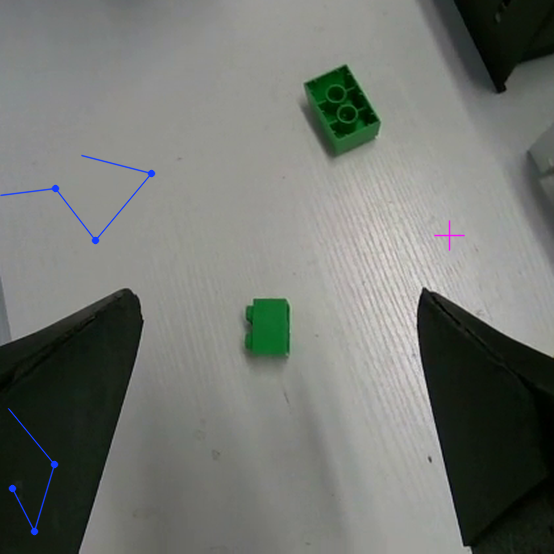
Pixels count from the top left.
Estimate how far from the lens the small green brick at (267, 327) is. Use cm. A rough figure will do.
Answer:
29
